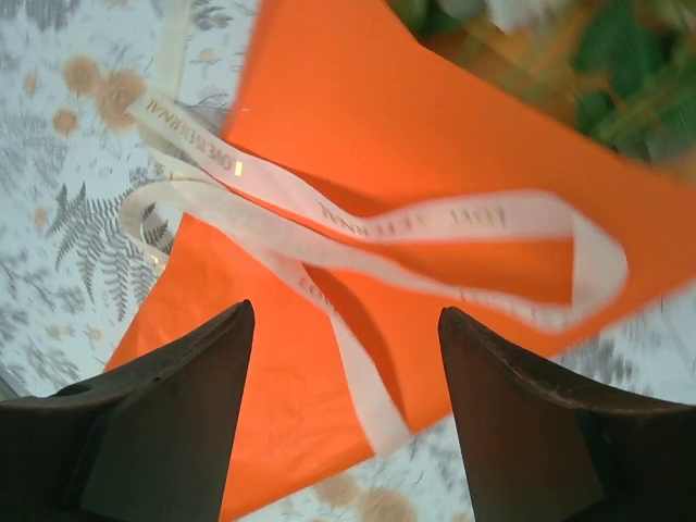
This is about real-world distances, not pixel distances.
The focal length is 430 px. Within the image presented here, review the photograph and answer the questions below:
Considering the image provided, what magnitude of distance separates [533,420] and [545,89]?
8.90 inches

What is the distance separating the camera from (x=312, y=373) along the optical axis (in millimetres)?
276

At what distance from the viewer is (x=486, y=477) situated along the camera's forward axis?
98 mm

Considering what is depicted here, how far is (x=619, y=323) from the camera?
259 mm

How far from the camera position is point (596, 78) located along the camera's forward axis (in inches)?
9.24

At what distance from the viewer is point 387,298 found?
259 mm

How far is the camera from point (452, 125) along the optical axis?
238 millimetres

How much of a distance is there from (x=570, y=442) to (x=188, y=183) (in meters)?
0.282

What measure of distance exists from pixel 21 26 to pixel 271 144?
10.24 inches

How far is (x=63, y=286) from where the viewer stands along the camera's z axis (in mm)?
351

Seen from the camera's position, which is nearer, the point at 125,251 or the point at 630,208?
the point at 630,208

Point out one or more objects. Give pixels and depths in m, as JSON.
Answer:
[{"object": "narrow cream fabric ribbon", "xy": [435, 221], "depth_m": 0.249}]

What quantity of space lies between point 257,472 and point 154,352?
227mm

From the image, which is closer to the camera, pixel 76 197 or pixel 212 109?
pixel 212 109

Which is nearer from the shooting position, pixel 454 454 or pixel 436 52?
pixel 436 52

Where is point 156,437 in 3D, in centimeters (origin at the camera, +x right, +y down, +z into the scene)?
(-3.5, 3.2, 7.6)

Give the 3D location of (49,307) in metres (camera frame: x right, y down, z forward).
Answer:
(-0.253, 0.040, 0.356)

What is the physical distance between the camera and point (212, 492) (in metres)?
0.107
